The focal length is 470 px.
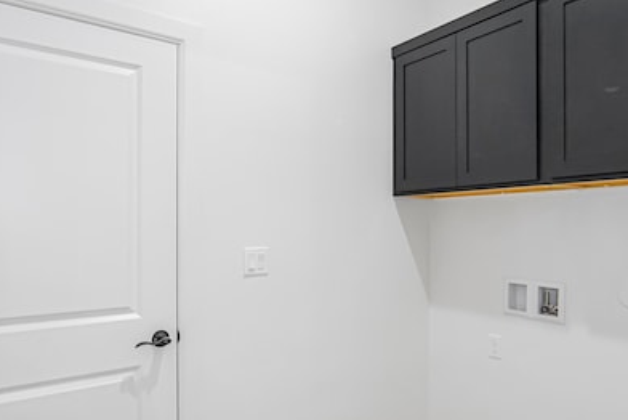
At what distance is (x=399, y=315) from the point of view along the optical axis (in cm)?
259

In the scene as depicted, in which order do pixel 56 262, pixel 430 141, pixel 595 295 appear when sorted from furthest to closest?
pixel 430 141
pixel 595 295
pixel 56 262

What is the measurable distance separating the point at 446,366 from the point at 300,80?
1.74m

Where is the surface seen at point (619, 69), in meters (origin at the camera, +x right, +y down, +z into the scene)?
(1.06, -0.49, 1.66)

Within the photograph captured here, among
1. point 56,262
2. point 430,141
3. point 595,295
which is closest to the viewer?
point 56,262

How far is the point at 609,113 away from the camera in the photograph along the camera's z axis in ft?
5.50

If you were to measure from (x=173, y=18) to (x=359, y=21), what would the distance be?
100 centimetres

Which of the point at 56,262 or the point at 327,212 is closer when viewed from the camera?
the point at 56,262

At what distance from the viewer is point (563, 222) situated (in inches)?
83.8

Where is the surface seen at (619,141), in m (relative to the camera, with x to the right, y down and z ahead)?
(1.07, -0.24, 1.65)

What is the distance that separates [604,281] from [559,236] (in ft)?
0.88

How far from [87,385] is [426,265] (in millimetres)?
1833

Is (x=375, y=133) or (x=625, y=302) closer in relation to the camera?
(x=625, y=302)

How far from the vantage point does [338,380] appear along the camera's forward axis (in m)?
2.34

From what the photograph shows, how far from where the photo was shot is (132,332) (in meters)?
1.78

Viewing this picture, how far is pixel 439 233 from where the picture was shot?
269 cm

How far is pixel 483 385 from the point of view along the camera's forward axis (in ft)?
7.98

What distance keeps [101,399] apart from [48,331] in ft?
1.06

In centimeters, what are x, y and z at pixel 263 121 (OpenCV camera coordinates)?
(-22, -39, 212)

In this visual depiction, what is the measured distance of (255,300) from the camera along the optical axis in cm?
208

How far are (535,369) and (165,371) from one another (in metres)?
1.70

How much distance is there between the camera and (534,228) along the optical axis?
2236 mm

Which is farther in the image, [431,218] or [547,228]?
[431,218]
